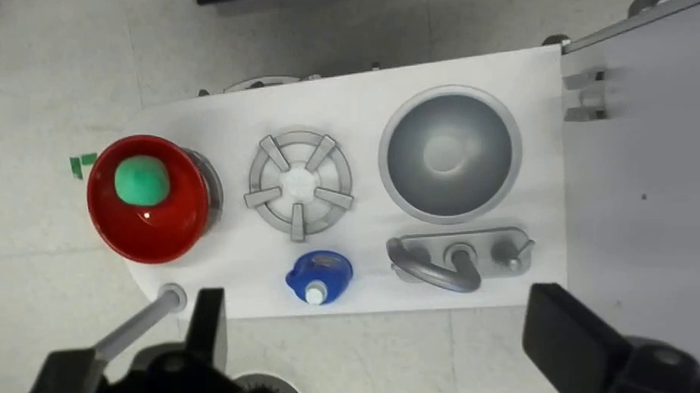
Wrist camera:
Would shifting the green ball to the right, in the camera's view, reduce its clearance from the blue bottle at (x=320, y=274)? yes
If the green ball were moved halfway toward the blue bottle at (x=320, y=274), would it then be left of the blue bottle at (x=320, y=274) in the camera's view? yes
